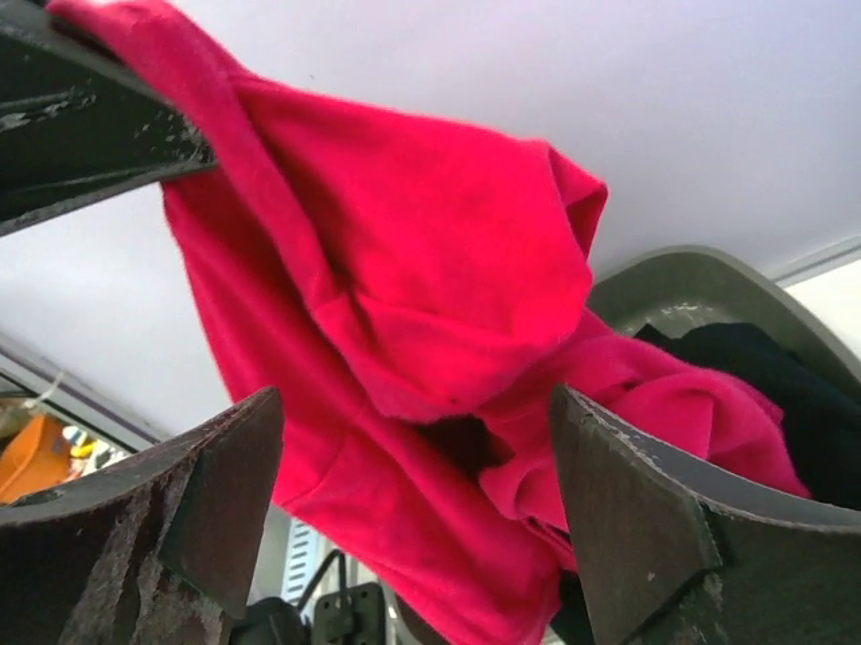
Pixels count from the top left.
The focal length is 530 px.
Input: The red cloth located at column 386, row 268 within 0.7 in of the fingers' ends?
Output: no
